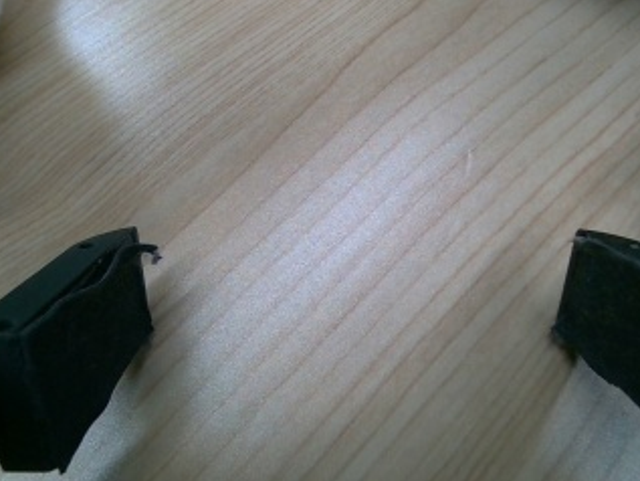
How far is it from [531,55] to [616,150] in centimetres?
3.7

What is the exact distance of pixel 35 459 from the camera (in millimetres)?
58

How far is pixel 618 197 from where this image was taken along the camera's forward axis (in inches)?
4.38

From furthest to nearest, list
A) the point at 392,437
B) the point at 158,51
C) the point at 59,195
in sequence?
the point at 158,51 → the point at 59,195 → the point at 392,437

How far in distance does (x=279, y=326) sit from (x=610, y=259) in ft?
0.208

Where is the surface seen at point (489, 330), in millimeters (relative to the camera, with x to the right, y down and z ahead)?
(37, 20, 97)

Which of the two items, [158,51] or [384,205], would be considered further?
[158,51]

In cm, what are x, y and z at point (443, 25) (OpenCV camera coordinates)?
(3.8, -6.7, 13.6)

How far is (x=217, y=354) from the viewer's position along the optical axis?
93mm

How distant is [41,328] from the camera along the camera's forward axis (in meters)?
0.057

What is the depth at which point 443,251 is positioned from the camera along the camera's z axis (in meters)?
0.104

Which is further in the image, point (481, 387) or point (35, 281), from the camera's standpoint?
point (481, 387)

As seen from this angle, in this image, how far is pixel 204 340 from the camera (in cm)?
9.5

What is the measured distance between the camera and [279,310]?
0.098 meters

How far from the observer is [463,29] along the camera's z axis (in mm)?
136

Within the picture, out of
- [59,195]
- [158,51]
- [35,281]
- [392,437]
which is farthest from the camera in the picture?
[158,51]

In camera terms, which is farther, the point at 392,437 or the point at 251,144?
the point at 251,144

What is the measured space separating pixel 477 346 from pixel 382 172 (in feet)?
0.156

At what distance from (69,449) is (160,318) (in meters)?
0.038

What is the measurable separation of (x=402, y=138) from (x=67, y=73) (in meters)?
0.099

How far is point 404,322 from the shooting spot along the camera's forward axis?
0.318 feet

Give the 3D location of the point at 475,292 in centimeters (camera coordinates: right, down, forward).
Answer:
(3.5, 1.2, 10.0)
